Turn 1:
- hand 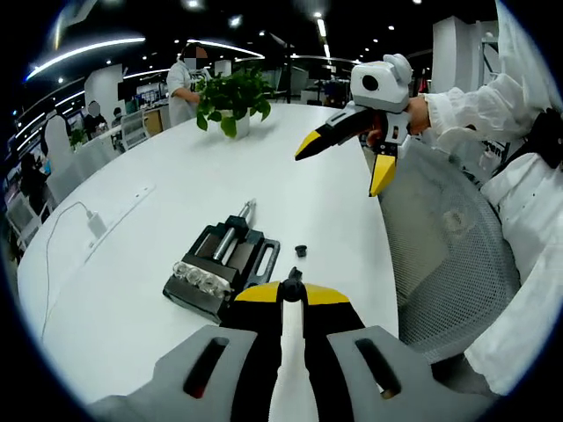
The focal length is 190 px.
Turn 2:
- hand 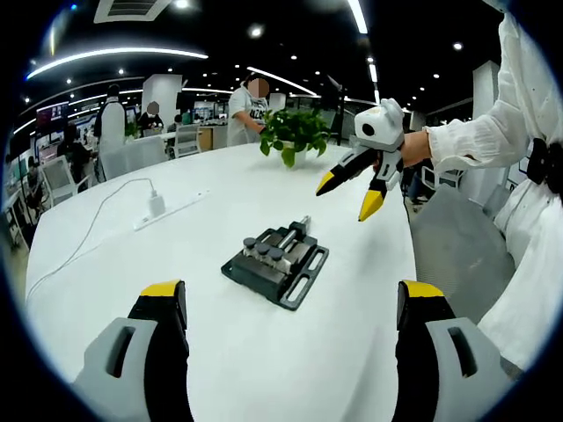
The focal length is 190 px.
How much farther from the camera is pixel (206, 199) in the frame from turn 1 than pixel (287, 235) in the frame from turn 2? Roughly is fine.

5 centimeters

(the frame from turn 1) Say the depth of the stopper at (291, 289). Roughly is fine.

12 centimeters

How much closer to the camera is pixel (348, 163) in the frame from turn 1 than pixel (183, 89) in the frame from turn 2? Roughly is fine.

405 centimeters

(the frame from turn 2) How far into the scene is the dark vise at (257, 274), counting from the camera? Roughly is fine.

23 centimeters

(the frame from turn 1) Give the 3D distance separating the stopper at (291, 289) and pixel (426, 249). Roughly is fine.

25 centimeters

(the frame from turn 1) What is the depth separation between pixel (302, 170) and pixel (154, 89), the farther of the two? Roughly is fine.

325 centimeters

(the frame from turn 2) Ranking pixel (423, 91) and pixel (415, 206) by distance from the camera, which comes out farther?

pixel (423, 91)

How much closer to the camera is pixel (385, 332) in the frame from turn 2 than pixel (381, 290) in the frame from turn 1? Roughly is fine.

4 centimeters

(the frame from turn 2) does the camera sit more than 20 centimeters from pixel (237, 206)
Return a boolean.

true

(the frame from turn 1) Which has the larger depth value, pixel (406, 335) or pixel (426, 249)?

pixel (426, 249)

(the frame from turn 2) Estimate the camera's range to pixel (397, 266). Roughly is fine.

31 centimeters

